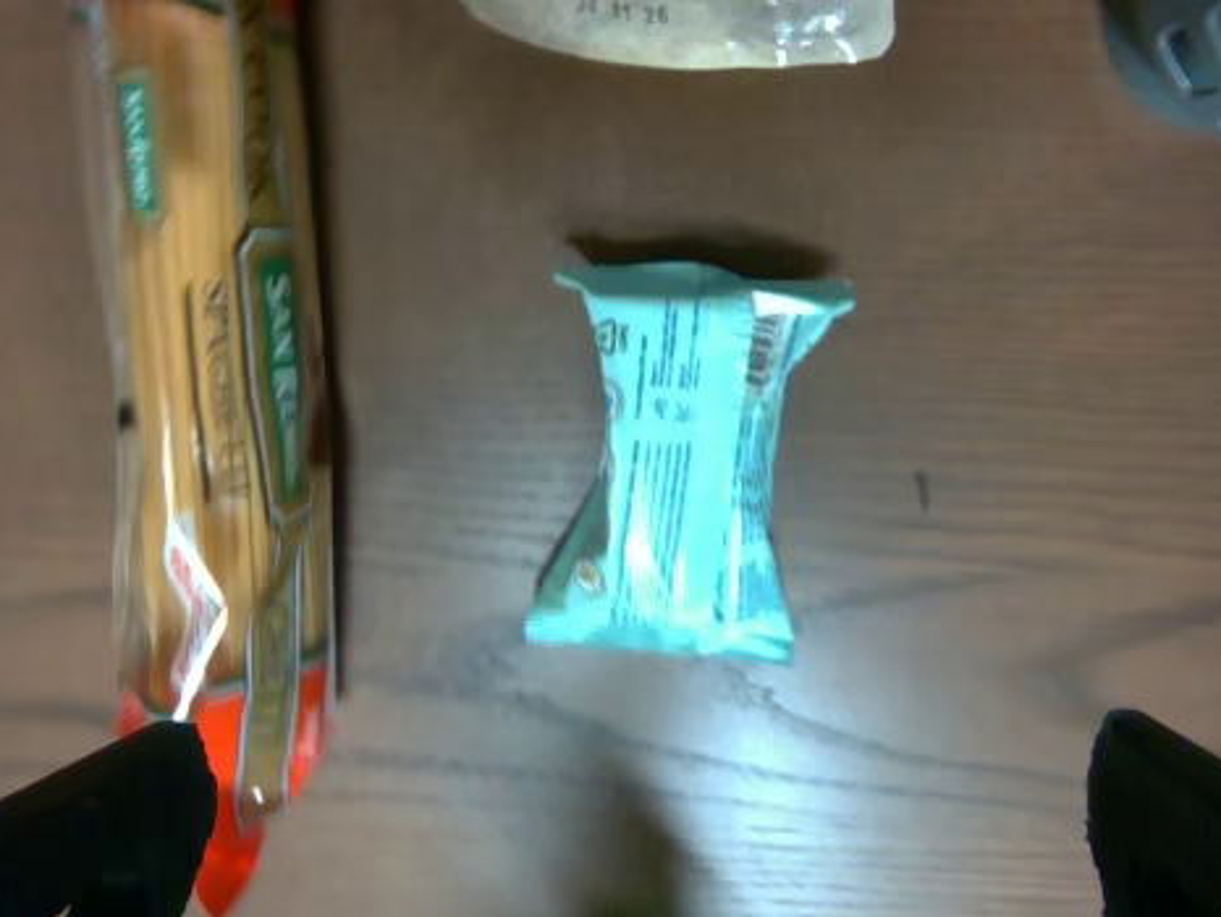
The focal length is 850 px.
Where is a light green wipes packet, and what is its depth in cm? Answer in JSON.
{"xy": [661, 577], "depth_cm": 25.6}
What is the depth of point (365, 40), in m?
0.25
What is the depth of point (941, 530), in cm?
28.2
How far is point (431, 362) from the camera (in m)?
0.27
